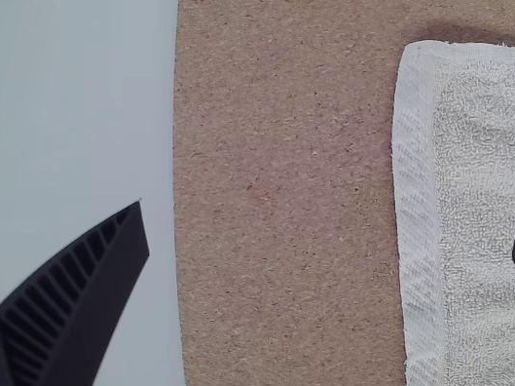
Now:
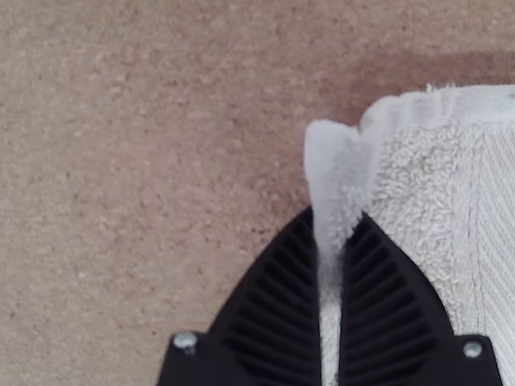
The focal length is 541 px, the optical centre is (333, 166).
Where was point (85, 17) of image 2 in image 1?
[331, 16]
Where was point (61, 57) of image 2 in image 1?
[316, 34]
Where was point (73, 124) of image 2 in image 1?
[322, 66]
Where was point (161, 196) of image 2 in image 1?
[370, 104]
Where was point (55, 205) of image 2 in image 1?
[304, 109]
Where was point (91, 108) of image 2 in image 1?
[334, 59]
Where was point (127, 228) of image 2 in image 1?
[348, 121]
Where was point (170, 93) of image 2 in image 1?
[378, 54]
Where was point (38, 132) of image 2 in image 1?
[298, 70]
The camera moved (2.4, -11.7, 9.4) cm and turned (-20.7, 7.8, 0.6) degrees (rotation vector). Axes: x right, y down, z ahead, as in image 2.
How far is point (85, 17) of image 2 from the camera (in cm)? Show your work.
Same point in image 1: (331, 16)
Lens distortion: too large to triangulate
Depth by eye ≈ 10.8 cm
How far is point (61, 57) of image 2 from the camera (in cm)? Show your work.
Same point in image 1: (316, 34)
Lens distortion: too large to triangulate
Depth by eye ≈ 11.0 cm
